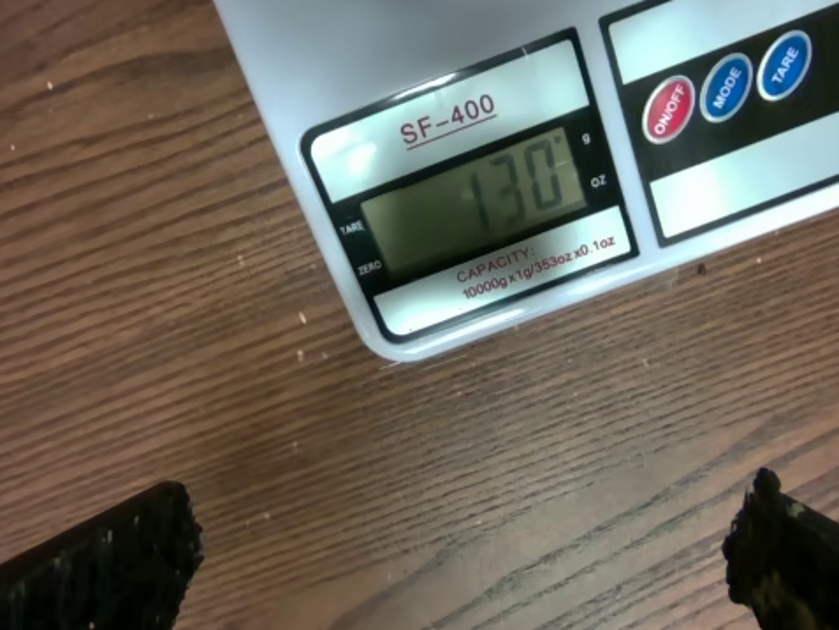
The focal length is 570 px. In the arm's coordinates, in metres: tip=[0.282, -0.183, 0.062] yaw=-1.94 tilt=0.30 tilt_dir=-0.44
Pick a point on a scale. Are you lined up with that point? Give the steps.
Scale: pixel (539, 145)
Where the gripper would land: (469, 394)
Offset right in the picture ≈ 0.016 m
Offset up in the picture ≈ 0.067 m
Picture right, in the arm's axes = (cos(yaw), sin(yaw)) = (cos(-1.94), sin(-1.94)) = (-0.361, -0.933)
Picture up, in the arm's axes = (-sin(yaw), cos(yaw)) = (0.933, -0.361)
Move = offset right × picture right + offset up × picture up = 0.016 × (-0.361, -0.933) + 0.067 × (0.933, -0.361) = (0.057, -0.039) m
New position = tip + move = (0.282, -0.183) + (0.057, -0.039) = (0.339, -0.222) m
Distance to move = √(0.057² + (-0.039)²) = 0.069 m
Lined up (within 0.02 m)? 0.069 ≥ 0.02, so no
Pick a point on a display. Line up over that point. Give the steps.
Display: pixel (458, 213)
Where the gripper would land: (469, 394)
Offset right in the picture ≈ -0.003 m
Offset up in the picture ≈ 0.050 m
Picture right, in the arm's axes = (cos(yaw), sin(yaw)) = (cos(-1.94), sin(-1.94)) = (-0.361, -0.933)
Picture up, in the arm's axes = (-sin(yaw), cos(yaw)) = (0.933, -0.361)
Move = offset right × picture right + offset up × picture up = -0.003 × (-0.361, -0.933) + 0.050 × (0.933, -0.361) = (0.048, -0.015) m
New position = tip + move = (0.282, -0.183) + (0.048, -0.015) = (0.330, -0.198) m
Distance to move = √(0.048² + (-0.015)²) = 0.050 m
Already lined up (within 0.02 m)? 0.050 ≥ 0.02, so no
